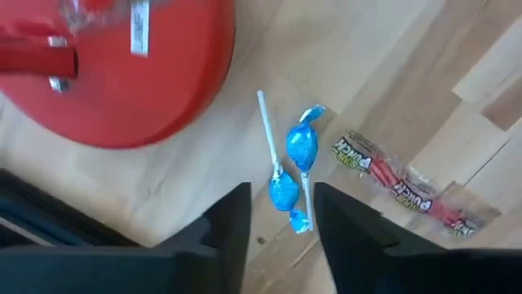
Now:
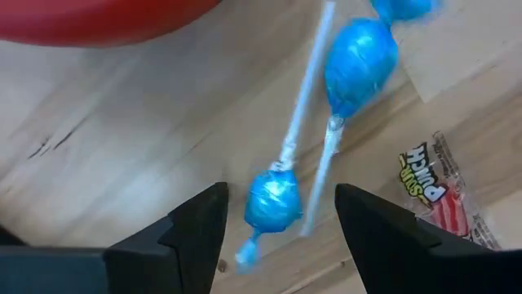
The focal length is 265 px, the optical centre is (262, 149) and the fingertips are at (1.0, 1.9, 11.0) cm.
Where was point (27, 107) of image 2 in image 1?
[138, 175]
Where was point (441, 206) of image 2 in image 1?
[373, 169]
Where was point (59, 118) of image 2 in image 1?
[154, 177]
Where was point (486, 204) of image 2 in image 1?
[409, 160]
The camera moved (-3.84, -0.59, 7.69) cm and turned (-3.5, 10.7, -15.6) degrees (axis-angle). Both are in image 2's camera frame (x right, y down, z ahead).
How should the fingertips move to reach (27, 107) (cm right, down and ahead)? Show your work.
In image 1: (138, 175)
Lens distortion: small
Without the rotation = (138, 175) rotated by (3.5, -10.7, 15.6) degrees = (71, 115)
Shift in x = 71 − 27 = 44 px
Pixels from centre = 71 − 262 = -191 px
Depth = (focal length × move right − pixels from centre × move ahead) ÷ shift = (265 × (-3.84) − (-191) × 7.69) ÷ 44 = (-1017.6 − (-1468.79)) ÷ 44 = 451.19 ÷ 44 = 10.3 cm
Right of the camera ≈ -9.3 cm
Down from the camera ≈ -1.6 cm
From the fingertips = (right, down, depth) − fingertips = (-9.3, -1.6, 10.3) − (1.0, 1.9, 11.0) = (-10.3, -3.5, -0.7) cm
Between the fingers? no
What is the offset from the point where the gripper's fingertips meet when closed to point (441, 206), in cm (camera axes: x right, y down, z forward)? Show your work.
In image 1: (373, 169)
Lens distortion: small
Without the rotation = (373, 169) rotated by (3.5, -10.7, 15.6) degrees = (312, 173)
Shift in x = 312 − 441 = -129 px
Pixels from centre = 312 − 262 = 50 px
Depth = (focal length × move right − pixels from centre × move ahead) ÷ shift = (265 × (-3.84) − 50 × 7.69) ÷ (-129) = (-1017.6 − 384.5) ÷ (-129) = -1402.1 ÷ (-129) = 10.9 cm
Right of the camera = (x − centre x) × depth ÷ focal length = (441 − 262) × 10.9 ÷ 265 = 7.4 cm
Down from the camera = (y − centre y) × depth ÷ focal length = (206 − 149) × 10.9 ÷ 265 = 2.3 cm
From the fingertips = (right, down, depth) − fingertips = (7.4, 2.3, 10.9) − (1.0, 1.9, 11.0) = (6.4, 0.4, -0.1) cm
Between the fingers? no
